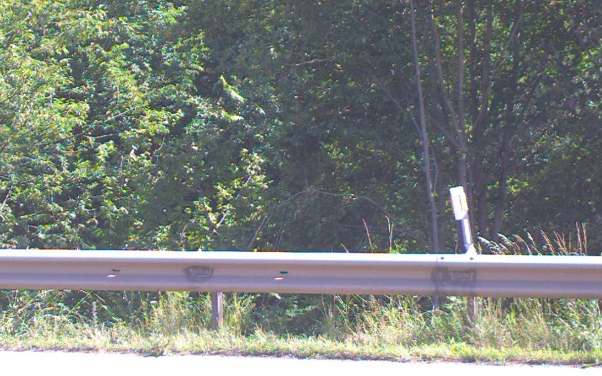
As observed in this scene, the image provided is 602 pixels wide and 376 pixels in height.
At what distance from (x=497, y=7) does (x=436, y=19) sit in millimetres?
1461

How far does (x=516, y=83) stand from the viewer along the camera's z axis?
22.1 m

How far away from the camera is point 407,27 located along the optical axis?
2082cm

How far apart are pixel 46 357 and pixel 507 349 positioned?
3.39 metres

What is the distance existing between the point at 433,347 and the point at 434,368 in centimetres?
63

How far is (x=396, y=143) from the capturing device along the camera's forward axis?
816 inches

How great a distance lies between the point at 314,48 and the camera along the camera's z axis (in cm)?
2195

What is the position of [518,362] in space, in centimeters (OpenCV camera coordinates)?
(153, 122, 1505)

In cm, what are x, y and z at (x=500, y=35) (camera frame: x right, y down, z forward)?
(221, -168, 2372)

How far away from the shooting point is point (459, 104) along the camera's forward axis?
22670mm

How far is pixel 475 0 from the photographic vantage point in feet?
70.3

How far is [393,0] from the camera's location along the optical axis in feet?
68.4

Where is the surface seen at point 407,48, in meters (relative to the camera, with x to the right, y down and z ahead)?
(1.03, -1.35, 20.67)

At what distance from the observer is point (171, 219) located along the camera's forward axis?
81.6ft

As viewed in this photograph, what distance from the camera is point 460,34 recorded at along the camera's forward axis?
70.2 ft
